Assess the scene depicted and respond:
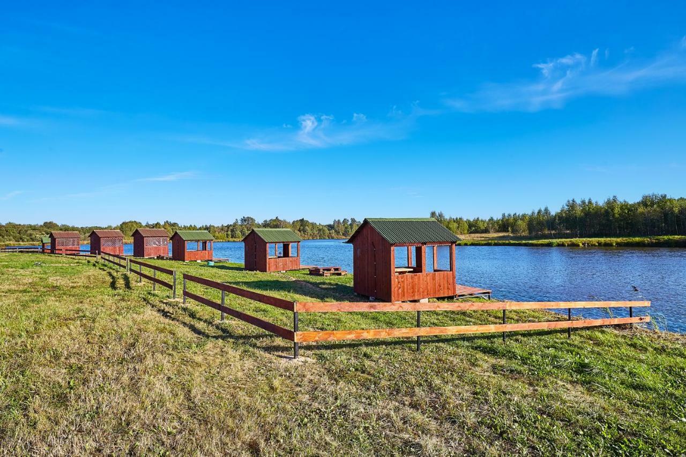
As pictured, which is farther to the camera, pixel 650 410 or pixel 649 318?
pixel 649 318

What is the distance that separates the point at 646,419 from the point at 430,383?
3.24 m

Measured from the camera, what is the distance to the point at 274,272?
101 ft

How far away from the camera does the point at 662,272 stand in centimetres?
3334

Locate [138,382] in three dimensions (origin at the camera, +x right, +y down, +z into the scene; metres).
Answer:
(-3.44, 2.59, 6.11)

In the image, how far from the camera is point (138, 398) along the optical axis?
556cm

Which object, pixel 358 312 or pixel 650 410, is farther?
pixel 358 312

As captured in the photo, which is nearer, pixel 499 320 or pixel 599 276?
pixel 499 320

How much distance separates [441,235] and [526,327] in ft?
28.1

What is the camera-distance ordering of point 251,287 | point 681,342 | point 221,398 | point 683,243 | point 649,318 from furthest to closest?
point 683,243 > point 251,287 > point 649,318 > point 681,342 > point 221,398

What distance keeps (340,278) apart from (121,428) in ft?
70.9

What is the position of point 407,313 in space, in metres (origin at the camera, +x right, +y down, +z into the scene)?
(2.45, 3.24, 13.90)

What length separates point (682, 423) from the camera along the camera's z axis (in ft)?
18.2

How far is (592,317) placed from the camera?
17.4 metres

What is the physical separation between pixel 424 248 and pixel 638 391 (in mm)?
11884

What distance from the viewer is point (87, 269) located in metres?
26.8

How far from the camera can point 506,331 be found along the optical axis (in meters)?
10.1

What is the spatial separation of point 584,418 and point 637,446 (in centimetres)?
71

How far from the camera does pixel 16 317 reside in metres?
10.5

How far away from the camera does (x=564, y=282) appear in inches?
1153

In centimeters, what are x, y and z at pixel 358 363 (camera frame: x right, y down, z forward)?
(33, 280, 754)

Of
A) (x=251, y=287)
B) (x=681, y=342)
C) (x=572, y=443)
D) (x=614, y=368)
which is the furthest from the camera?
(x=251, y=287)

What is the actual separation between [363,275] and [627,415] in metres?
13.5
